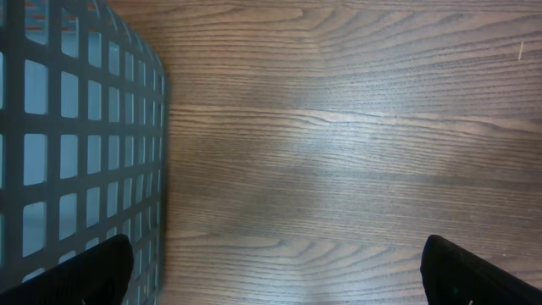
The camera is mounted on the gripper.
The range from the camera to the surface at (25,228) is 6 in.
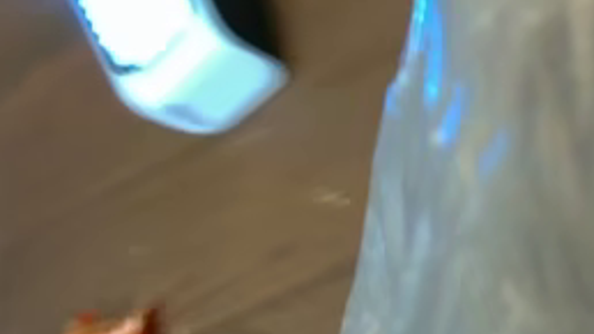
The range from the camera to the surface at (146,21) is 19 in.
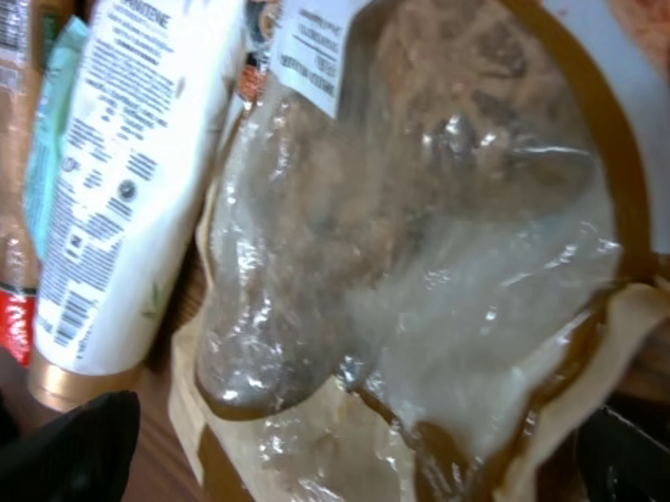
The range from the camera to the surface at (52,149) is 9 in.
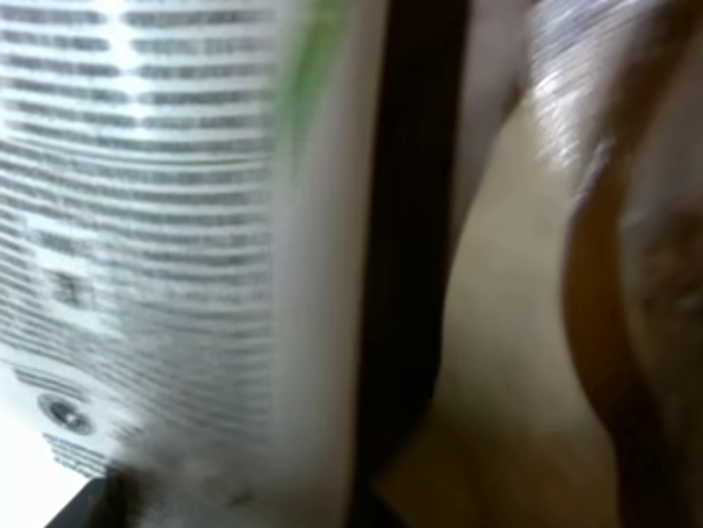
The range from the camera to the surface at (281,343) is 3 in.
